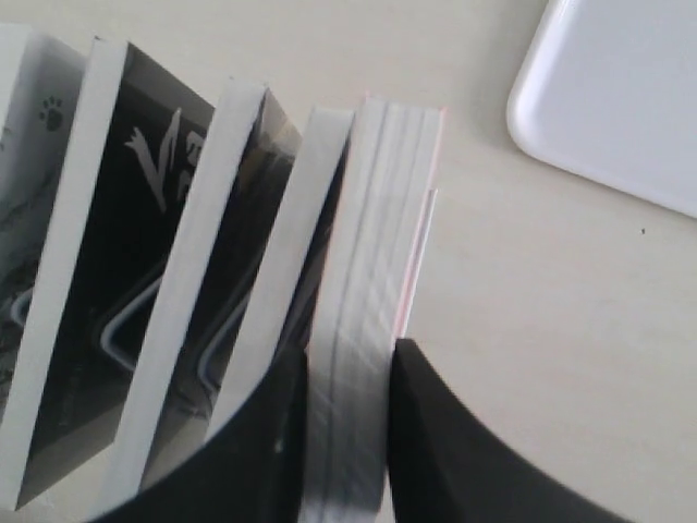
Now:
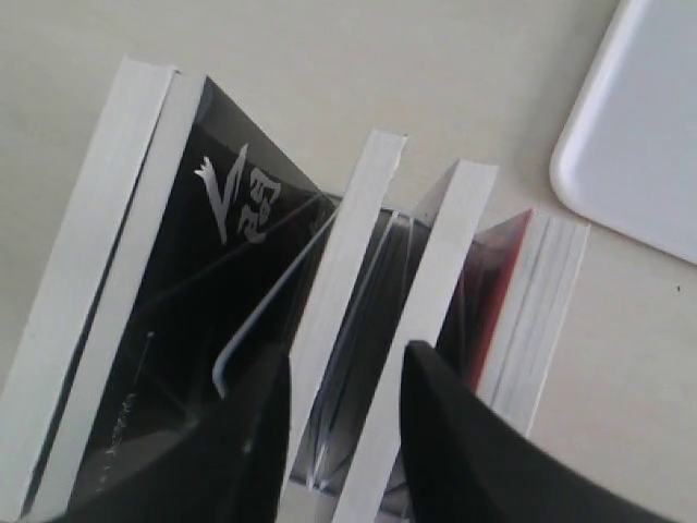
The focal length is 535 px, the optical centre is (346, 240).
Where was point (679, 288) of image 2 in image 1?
[643, 230]
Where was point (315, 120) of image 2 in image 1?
[265, 77]
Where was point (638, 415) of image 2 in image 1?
[602, 363]
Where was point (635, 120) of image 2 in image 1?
[598, 54]
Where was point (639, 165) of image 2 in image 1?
[602, 102]
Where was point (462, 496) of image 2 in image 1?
on the gripper
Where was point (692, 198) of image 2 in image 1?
[659, 135]
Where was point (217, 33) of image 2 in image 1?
out of view
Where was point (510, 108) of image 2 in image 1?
[465, 50]
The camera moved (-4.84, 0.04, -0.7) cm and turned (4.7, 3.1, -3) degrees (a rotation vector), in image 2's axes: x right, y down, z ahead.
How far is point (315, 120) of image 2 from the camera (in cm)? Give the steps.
Same point in image 1: (265, 77)
Lens distortion: small
Without the rotation = (265, 77) rotated by (-4.7, -3.1, 3) degrees = (245, 118)
Parallax in x = 245 - 315 = -70 px
Pixels from centre = 245 - 346 = -101 px
Depth = (focal length × move right - pixels from centre × move ahead) / parallax = (535 × (-4.84) - (-101) × (-0.7)) / (-70) = (-2589.4 - 70.7) / (-70) = -2660.1 / (-70) = 38.0 cm
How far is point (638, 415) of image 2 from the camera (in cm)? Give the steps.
Same point in image 1: (602, 363)
Lens distortion: small
Without the rotation = (602, 363) rotated by (-4.7, -3.1, 3) degrees = (565, 419)
Parallax in x = 565 - 638 = -73 px
Pixels from centre = 565 - 346 = 219 px
Depth = (focal length × move right - pixels from centre × move ahead) / parallax = (535 × (-4.84) - 219 × (-0.7)) / (-73) = (-2589.4 - (-153.3)) / (-73) = -2436.1 / (-73) = 33.4 cm
